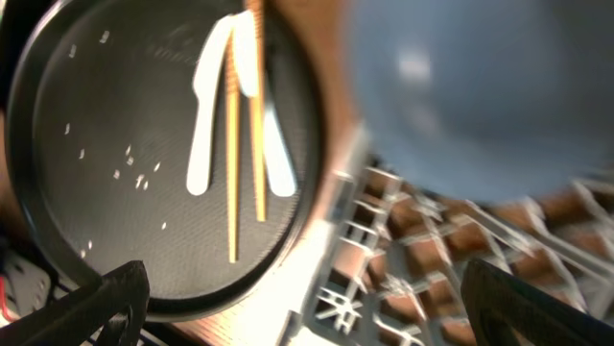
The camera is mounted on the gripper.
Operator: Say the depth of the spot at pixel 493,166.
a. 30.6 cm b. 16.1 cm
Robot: b
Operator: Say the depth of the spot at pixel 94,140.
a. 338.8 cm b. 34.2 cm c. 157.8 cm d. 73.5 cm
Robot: b
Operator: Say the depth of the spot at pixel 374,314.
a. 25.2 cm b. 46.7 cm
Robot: a
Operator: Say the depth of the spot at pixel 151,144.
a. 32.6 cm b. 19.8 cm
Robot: a
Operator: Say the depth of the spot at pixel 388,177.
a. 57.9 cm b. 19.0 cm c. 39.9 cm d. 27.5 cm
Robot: d
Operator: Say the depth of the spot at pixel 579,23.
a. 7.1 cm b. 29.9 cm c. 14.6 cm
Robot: c
